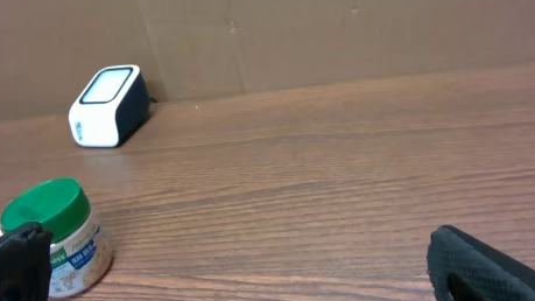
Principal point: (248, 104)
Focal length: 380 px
Estimate the label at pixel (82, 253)'s position minus the fingertip point, component-wise along the camera axes x right, y down, z forward, in centimetres.
Answer: (-14.1, 9.2, 22.5)
Work out the vector from the gripper's fingertips to the jar, giving x, y, z in centimetres along the camera axes x right, y down, z forward.
Answer: (-16.2, 4.9, 21.8)
